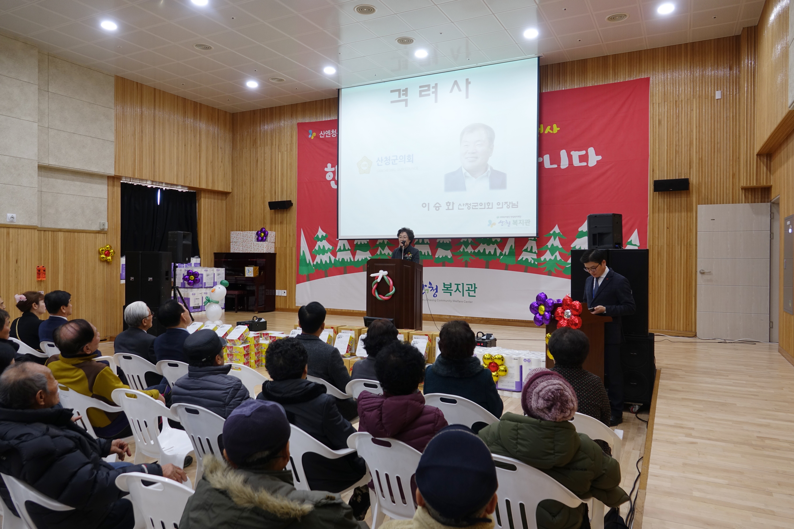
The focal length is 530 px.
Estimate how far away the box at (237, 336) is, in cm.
770.0
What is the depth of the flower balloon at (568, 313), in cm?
472.0
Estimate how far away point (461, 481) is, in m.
1.337
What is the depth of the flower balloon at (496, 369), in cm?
614.9
